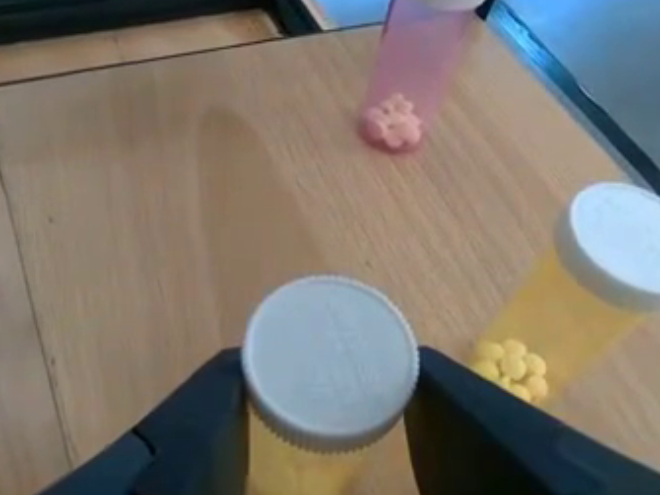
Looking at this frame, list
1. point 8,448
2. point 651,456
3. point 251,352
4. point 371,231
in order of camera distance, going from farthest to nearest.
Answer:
point 8,448 → point 371,231 → point 651,456 → point 251,352

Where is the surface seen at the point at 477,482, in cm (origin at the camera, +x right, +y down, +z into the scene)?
(1.7, 2.8, 7.7)

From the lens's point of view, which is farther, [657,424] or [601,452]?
[657,424]

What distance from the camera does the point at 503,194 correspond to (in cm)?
21.2

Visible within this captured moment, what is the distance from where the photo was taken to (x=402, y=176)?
0.686 feet

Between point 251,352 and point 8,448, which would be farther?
point 8,448

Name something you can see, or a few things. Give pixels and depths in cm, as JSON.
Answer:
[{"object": "yellow bottle", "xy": [320, 391], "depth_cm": 9.2}, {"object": "shelf", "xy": [144, 204], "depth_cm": 18.4}, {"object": "pink bottle", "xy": [420, 48], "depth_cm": 18.9}]

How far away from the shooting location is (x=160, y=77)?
21.8cm

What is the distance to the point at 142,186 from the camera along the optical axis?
0.617 feet

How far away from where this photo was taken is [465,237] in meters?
0.20

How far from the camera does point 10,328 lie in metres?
0.31

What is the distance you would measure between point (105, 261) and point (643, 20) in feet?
8.05

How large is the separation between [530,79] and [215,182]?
0.13m

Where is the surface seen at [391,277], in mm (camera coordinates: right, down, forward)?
(17, 8, 184)

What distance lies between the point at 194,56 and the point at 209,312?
0.351 feet

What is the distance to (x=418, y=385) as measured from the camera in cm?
9.6

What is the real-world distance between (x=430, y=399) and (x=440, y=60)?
0.13 m

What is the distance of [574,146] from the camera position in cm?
23.3
